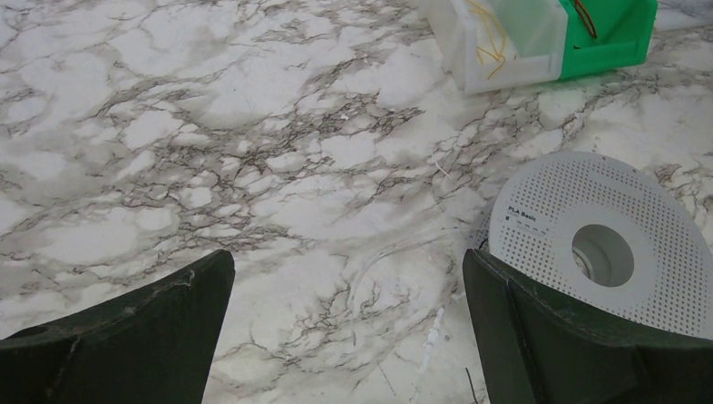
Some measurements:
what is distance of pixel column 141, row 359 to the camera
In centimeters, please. 8.8 centimetres.
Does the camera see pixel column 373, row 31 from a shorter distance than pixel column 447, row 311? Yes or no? No.
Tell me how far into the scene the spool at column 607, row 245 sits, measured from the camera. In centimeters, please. 34.5 centimetres.
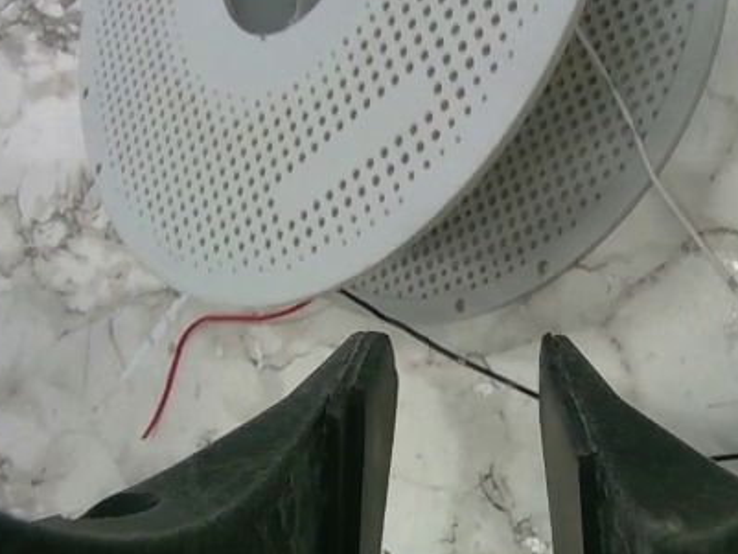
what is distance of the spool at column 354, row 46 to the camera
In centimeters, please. 18.9 centimetres.
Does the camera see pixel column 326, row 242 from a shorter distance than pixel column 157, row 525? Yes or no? No.
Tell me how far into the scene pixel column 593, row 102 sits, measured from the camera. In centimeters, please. 21.6 centimetres.
